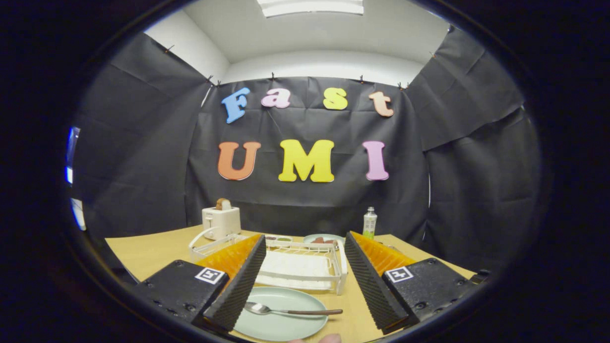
<question>Pixel <236, 110> or the bottle located at <369, 222>: which one is farther away from the camera?</question>
<answer>pixel <236, 110></answer>
<question>How far away does the toaster located at <221, 221> sit from the point where this was shot?</question>
<answer>approx. 59.2 cm</answer>
<question>Tell me how much more distant pixel <223, 66> is than pixel <219, 146>.</question>
<answer>approx. 40.9 cm</answer>
<question>the depth at pixel <314, 134>?</question>
<answer>approx. 105.2 cm</answer>
